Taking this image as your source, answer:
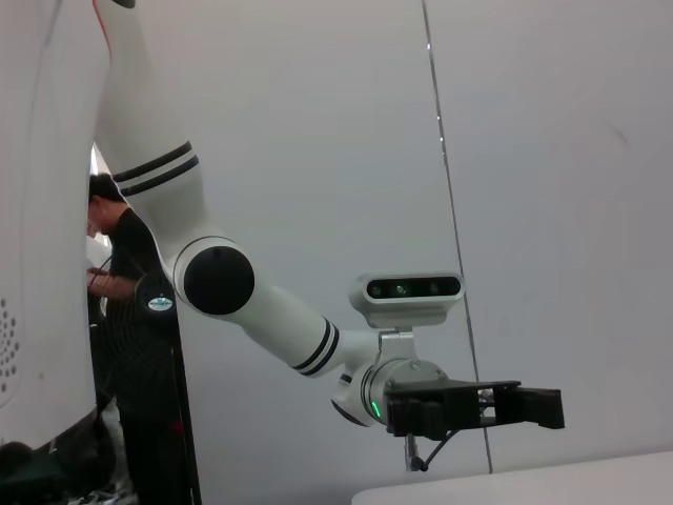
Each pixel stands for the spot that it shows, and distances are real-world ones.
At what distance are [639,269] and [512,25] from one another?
36.6 cm

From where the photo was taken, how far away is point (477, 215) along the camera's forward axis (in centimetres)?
86.4

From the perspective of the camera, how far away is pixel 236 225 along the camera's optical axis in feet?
2.882

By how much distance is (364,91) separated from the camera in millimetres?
864

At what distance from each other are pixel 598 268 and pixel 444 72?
335 mm

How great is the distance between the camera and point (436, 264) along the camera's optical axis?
86.6cm

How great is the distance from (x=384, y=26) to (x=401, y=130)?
0.460 ft

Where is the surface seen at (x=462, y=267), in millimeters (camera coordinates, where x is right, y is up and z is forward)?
(161, -19, 867)

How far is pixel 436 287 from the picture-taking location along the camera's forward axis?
1.889 feet

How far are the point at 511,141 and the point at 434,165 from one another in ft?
0.351

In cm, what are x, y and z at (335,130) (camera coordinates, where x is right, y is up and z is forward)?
(-1.1, 16.8, 86.8)

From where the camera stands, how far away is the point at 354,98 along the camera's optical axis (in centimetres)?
86.5

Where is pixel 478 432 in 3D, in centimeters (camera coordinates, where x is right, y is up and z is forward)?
(18.5, -24.5, 87.7)

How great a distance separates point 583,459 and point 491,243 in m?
0.314

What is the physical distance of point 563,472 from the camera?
2.763 feet

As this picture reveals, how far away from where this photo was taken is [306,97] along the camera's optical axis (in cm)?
86.9

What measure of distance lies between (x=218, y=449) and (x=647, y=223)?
65.6 centimetres

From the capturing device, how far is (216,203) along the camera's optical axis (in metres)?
0.879
